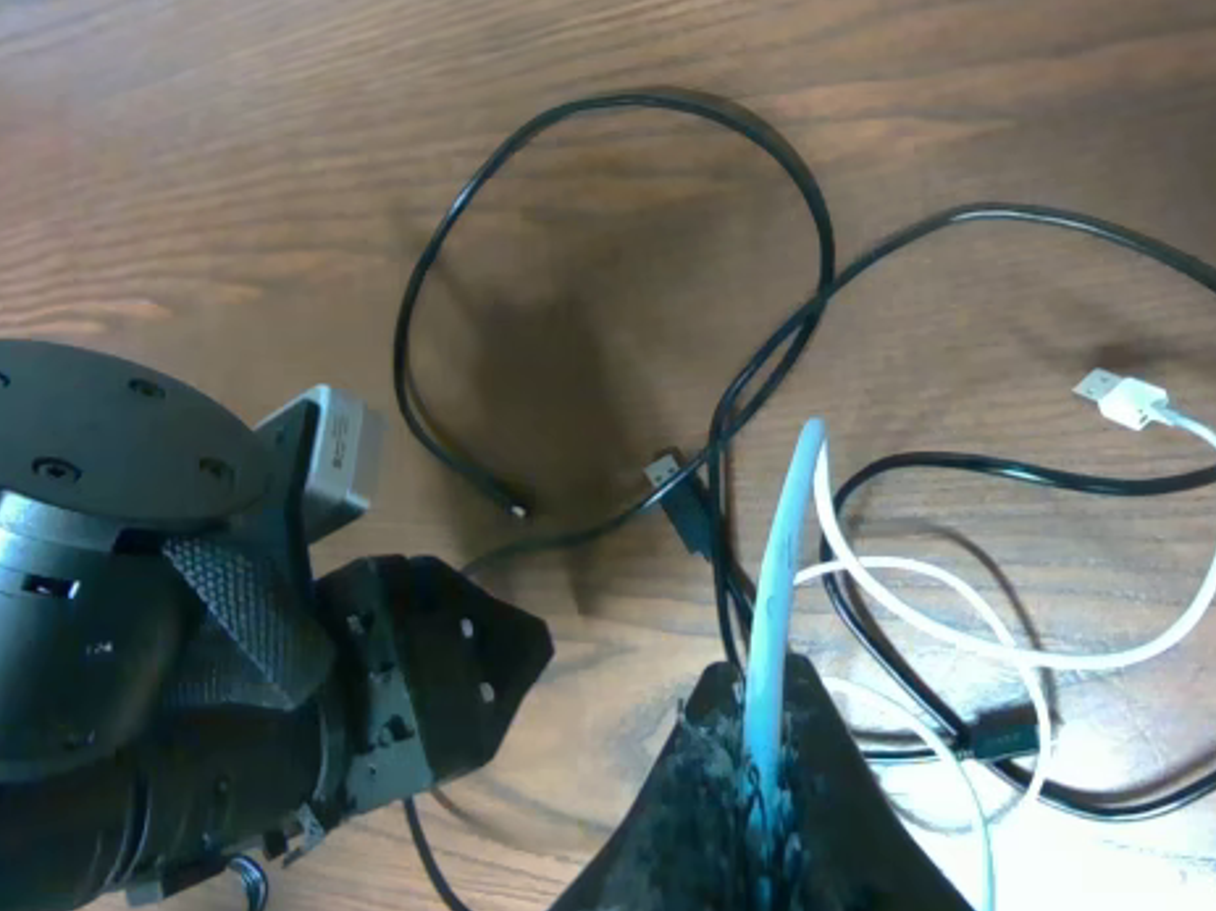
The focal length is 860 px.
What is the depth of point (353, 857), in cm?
39.4
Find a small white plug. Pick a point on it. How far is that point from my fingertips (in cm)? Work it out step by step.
Where the fingertips would meet: pixel (736, 750), depth ≈ 9.5 cm
Small white plug: pixel (1128, 400), depth ≈ 27.4 cm
Ahead = object depth − fingertip depth = 27.4 − 9.5 = 17.9 cm
Right of the fingertips ≈ 12.6 cm
Down from the fingertips ≈ -4.7 cm
Total distance = √(ahead² + right² + down²) = √(17.9² + 12.6² + (-4.7)²) = 22.4 cm
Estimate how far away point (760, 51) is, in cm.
33.7
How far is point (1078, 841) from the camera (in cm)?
27.2
